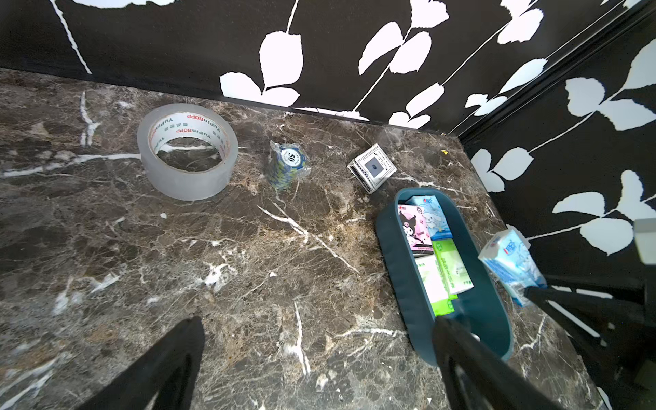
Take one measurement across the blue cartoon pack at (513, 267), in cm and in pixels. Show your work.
True size ≈ 4.7 cm
Opposite edges: (499, 279), (530, 254)
Size in the image = √((530 - 499)² + (279 - 254)²) = 40 px
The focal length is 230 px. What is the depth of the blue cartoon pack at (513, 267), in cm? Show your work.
Distance from the camera = focal length · true size / size in the image = 230 · 4.7 / 40 = 27.0 cm
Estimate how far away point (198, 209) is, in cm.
27.2
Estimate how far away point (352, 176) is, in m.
0.421
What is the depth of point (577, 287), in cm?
25.5
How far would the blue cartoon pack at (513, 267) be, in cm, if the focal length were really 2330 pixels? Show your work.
Distance from the camera = focal length · true size / size in the image = 2330 · 4.7 / 40 = 273.8 cm
